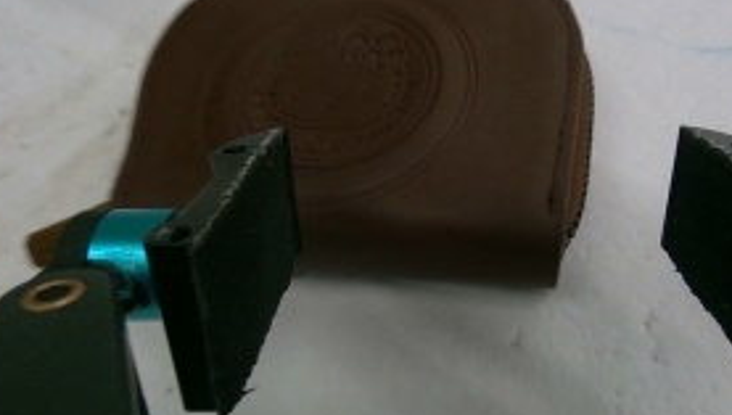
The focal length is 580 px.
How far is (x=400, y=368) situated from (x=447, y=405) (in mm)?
13

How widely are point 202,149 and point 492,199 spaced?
0.212 feet

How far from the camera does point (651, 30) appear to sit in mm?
155

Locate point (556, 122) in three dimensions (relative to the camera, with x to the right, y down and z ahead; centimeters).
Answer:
(3.9, -1.7, 11.4)

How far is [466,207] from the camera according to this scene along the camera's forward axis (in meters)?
0.112

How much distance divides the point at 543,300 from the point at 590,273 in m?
0.013

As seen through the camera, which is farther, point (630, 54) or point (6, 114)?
point (6, 114)

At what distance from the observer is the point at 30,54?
0.201 m

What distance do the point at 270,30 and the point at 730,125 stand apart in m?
0.118

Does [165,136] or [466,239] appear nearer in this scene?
[466,239]

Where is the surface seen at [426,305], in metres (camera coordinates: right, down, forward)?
(0.014, 0.022, 0.130)

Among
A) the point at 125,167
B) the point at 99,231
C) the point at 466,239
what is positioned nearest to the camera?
the point at 99,231

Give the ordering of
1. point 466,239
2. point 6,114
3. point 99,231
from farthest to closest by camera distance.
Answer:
1. point 6,114
2. point 466,239
3. point 99,231

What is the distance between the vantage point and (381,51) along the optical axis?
0.437 ft

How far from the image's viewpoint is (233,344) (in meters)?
0.080

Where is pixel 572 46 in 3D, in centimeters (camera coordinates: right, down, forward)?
(4.6, -3.6, 12.2)

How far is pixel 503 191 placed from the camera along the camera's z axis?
111mm

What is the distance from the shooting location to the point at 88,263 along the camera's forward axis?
0.277ft

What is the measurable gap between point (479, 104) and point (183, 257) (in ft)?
0.240

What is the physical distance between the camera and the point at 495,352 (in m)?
0.121

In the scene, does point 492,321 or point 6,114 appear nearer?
point 492,321

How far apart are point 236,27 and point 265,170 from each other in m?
0.071

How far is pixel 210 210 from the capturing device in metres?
0.077
